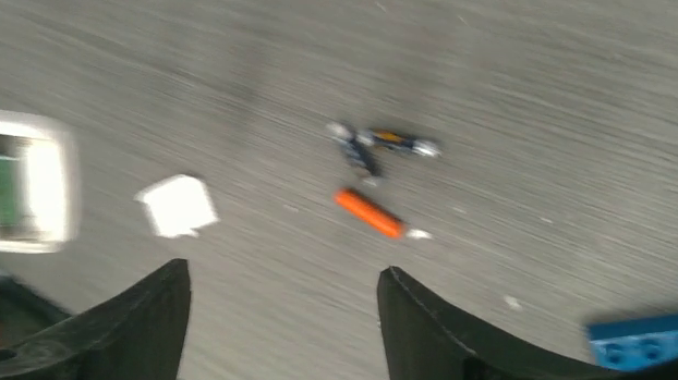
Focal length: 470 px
If a horizontal line swept up the image from its bottom edge, which would it touch first, the orange battery seen at (359,206) or the blue block seen at (638,343)? the blue block
Sweeping your eyes right to left across the picture, which one do you see second, the blue block seen at (638,343) or the orange battery seen at (359,206)? the orange battery
If the blue block seen at (638,343) stays put and the orange battery seen at (359,206) is nudged so they touch, which way is the orange battery seen at (359,206) nudged, right or left, as the camera sees it? right
To crop the blue block seen at (638,343) out of the photo while keeping the orange battery seen at (359,206), which edge should you trim from: top or bottom? bottom
